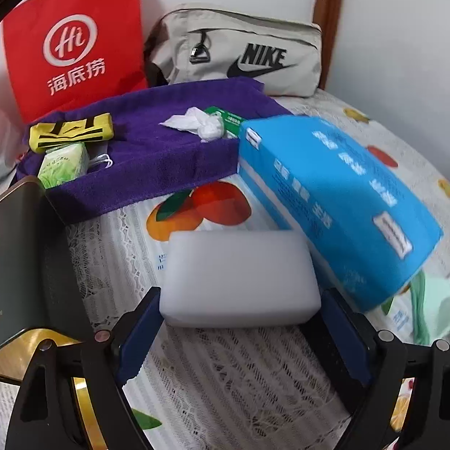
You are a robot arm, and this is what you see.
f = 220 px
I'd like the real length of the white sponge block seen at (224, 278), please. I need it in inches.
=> About 3.0in
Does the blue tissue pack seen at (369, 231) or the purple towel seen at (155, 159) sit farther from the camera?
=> The purple towel
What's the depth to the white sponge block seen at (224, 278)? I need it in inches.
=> About 4.2in
